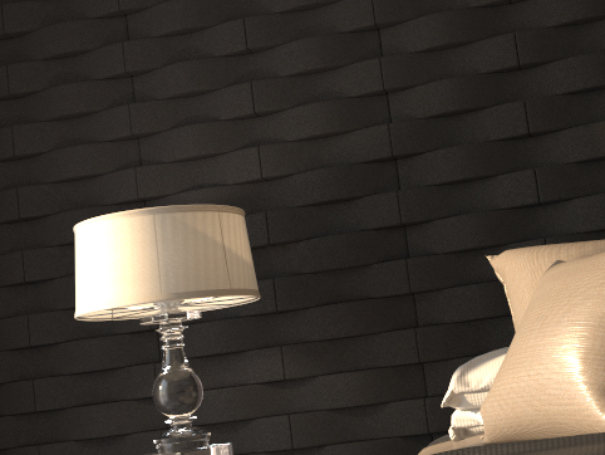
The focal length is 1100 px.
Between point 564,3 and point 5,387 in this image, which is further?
point 5,387

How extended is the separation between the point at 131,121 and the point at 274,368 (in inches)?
34.8

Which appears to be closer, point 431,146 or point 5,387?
point 431,146

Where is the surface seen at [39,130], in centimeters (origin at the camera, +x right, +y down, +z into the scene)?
(-82, -31, 354)

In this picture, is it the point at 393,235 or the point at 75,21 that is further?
the point at 75,21

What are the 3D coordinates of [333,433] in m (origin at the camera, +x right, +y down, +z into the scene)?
(0.09, 0.59, 3.18)

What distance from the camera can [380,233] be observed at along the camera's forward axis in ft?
10.5

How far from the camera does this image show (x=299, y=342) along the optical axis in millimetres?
3254

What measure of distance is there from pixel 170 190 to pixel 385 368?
86cm

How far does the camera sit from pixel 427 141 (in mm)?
3187

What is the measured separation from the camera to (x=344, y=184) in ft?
10.6

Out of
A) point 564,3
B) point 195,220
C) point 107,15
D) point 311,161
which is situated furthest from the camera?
point 107,15

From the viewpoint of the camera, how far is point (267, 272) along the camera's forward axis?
3.31 metres

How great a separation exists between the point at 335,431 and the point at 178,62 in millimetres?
1227

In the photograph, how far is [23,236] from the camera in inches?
140

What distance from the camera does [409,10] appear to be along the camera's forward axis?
3240mm

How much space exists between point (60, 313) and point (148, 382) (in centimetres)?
37

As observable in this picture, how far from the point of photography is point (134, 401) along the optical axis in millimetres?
3370

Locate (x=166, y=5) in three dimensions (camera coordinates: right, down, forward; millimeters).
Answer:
(-417, -684, 3447)

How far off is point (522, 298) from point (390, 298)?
28.6 inches

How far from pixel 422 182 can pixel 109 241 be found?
974 millimetres

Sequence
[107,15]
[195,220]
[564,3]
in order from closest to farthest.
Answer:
[195,220] → [564,3] → [107,15]

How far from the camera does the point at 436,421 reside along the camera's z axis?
10.1 feet
